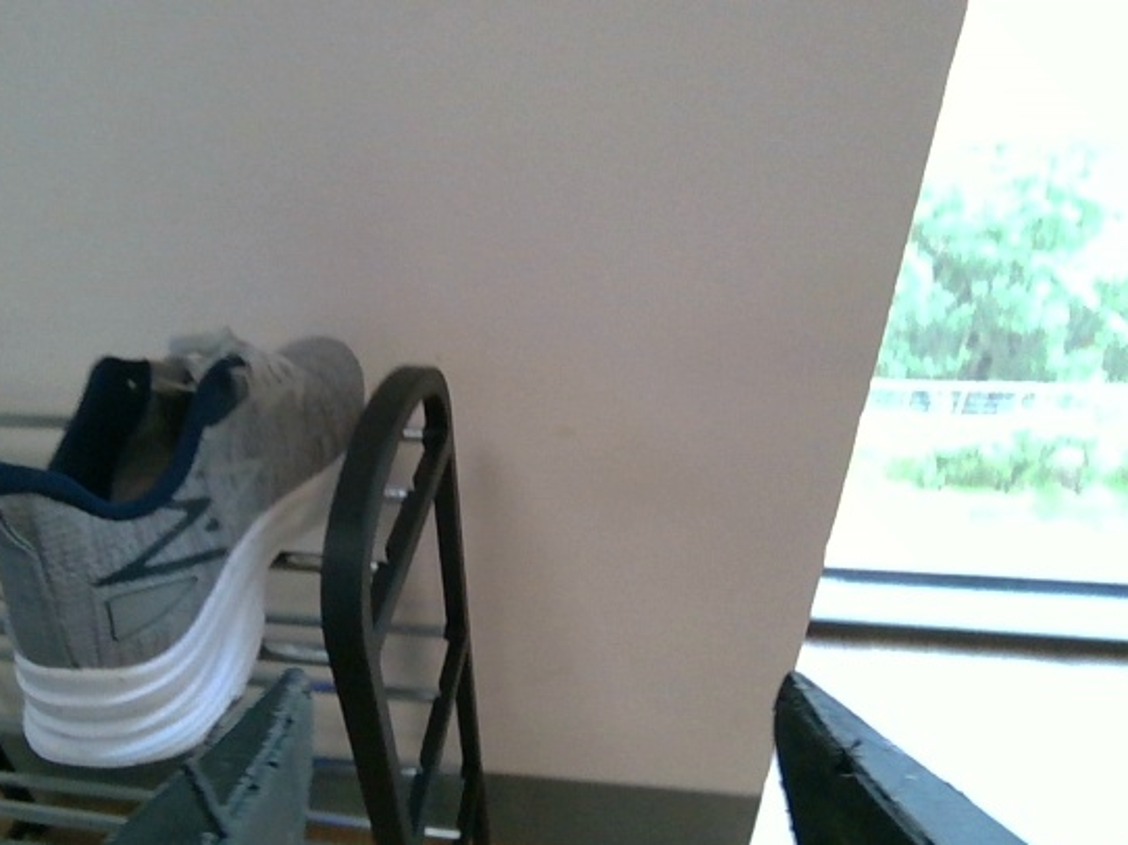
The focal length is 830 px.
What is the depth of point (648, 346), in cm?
46.6
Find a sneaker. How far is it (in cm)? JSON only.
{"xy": [194, 463], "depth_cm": 30.0}
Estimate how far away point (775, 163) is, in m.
0.403
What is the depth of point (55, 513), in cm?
25.5
